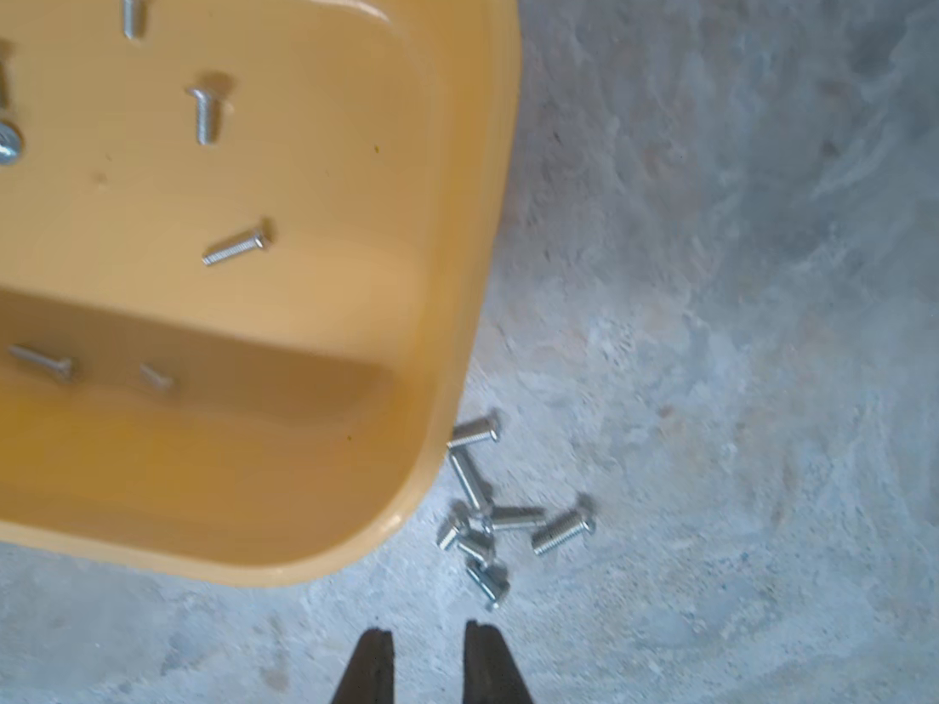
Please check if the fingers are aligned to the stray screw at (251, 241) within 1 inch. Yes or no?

no

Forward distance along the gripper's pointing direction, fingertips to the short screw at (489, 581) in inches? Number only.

3.4

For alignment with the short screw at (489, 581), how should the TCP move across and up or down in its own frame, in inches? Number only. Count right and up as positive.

[0.8, -3.3]

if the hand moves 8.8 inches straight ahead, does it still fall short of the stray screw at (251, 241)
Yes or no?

no

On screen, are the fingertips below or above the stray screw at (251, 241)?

below

